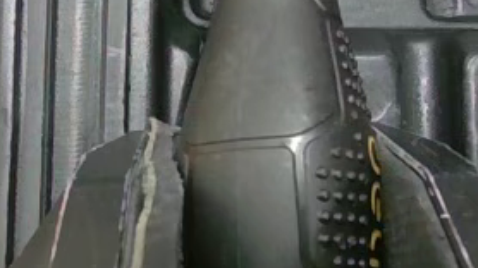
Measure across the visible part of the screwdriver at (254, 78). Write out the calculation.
Real size ≈ 2.1 cm
Edges: (195, 80), (360, 77)
Size in the image = √((360 - 195)² + (80 - 77)²) = 165 px
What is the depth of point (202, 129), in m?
0.084
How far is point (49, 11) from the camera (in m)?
0.113
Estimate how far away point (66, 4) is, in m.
0.114
